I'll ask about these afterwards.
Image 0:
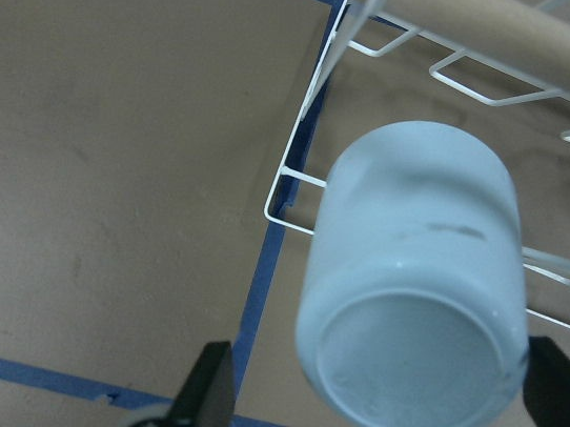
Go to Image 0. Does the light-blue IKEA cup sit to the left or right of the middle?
Right

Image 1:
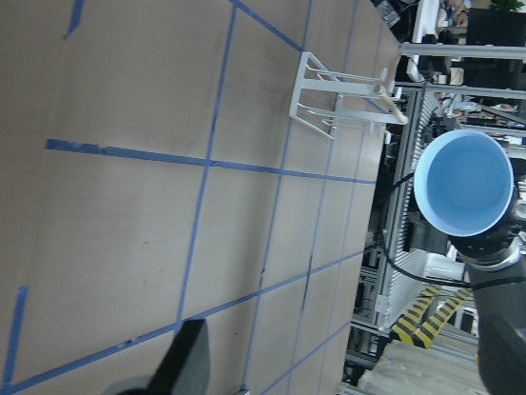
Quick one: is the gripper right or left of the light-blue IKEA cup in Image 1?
Left

